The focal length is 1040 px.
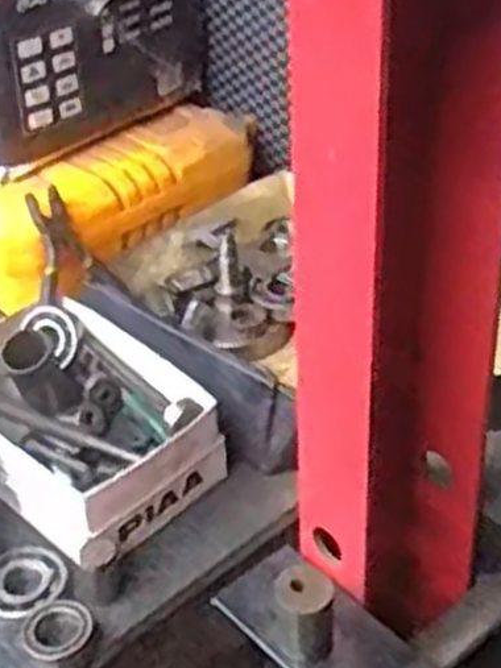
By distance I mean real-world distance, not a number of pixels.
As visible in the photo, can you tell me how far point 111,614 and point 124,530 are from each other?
5.9cm

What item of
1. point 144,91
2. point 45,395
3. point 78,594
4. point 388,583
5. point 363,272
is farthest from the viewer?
point 144,91

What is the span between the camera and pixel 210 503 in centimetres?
79.9

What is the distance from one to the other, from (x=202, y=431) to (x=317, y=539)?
22.8cm

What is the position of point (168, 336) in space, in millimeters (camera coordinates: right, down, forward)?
(-68, 2, 855)

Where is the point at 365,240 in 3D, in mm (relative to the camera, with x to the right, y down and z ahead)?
(46, -38, 421)

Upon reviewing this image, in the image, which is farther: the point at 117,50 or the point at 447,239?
the point at 117,50

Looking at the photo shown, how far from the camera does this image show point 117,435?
0.812 metres

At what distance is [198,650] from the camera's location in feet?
2.534

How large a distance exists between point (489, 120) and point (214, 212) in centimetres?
62.0

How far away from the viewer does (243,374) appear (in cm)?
81.1

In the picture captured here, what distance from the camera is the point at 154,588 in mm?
736

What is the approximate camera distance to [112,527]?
73.2 cm

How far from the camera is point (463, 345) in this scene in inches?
20.87

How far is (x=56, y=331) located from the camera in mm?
846

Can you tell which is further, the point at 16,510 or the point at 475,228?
the point at 16,510

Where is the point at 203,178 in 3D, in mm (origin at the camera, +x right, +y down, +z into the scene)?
(-46, -154, 1021)

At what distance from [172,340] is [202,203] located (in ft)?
0.755

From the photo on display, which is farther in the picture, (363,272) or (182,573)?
(182,573)

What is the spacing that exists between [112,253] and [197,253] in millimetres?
98

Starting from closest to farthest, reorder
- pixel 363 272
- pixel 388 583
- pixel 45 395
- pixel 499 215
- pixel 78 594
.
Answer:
pixel 363 272, pixel 499 215, pixel 388 583, pixel 78 594, pixel 45 395

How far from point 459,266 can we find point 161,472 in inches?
12.43

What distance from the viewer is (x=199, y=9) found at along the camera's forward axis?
39.58 inches
